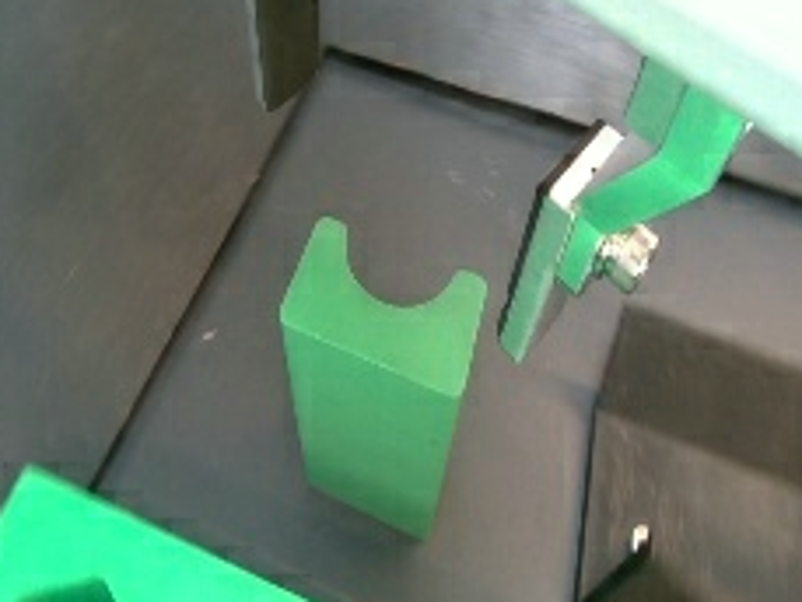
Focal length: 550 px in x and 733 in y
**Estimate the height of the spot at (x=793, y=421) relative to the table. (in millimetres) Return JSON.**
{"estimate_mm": 24}

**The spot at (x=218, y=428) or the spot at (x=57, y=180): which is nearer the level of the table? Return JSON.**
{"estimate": "spot at (x=218, y=428)"}

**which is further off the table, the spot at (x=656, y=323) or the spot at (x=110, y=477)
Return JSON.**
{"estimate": "spot at (x=656, y=323)"}

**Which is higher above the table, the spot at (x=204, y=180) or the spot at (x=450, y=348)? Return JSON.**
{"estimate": "spot at (x=450, y=348)"}

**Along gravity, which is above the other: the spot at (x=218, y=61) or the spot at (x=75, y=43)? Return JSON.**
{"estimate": "spot at (x=75, y=43)"}

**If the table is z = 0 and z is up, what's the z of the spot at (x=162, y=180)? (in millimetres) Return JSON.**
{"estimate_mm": 39}

